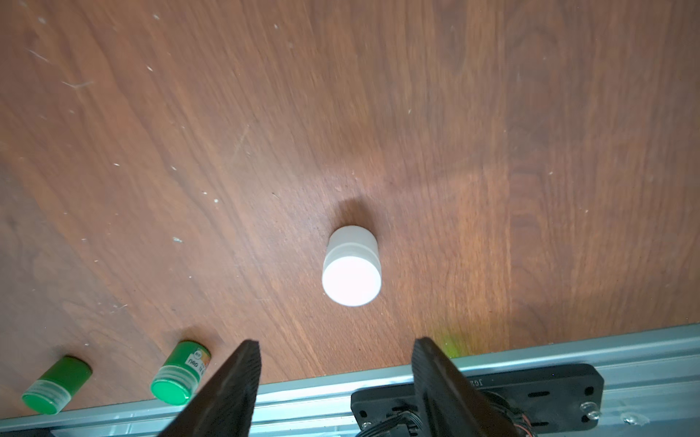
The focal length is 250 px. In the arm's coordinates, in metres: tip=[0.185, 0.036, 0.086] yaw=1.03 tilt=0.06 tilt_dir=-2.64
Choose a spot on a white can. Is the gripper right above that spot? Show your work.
White can: at (352, 273)
Where the gripper would land: (346, 282)
Error right in the picture ~ 0.003 m
Error up in the picture ~ 0.005 m
Picture right, in the arm's axes = (cos(yaw), sin(yaw)) = (cos(1.03), sin(1.03)) = (0.515, 0.857)
Picture up, in the arm's axes = (-sin(yaw), cos(yaw)) = (-0.857, 0.515)
Move = error right * picture right + error up * picture up = 0.003 * (0.515, 0.857) + 0.005 * (-0.857, 0.515) = (-0.003, 0.005) m
Target = tip + move = (0.185, 0.036) + (-0.003, 0.005) = (0.182, 0.041) m
Length of the move = sqrt((-0.003)**2 + 0.005**2) = 0.006 m
Lined up (within 0.02 m)? 0.006 < 0.02, so yes
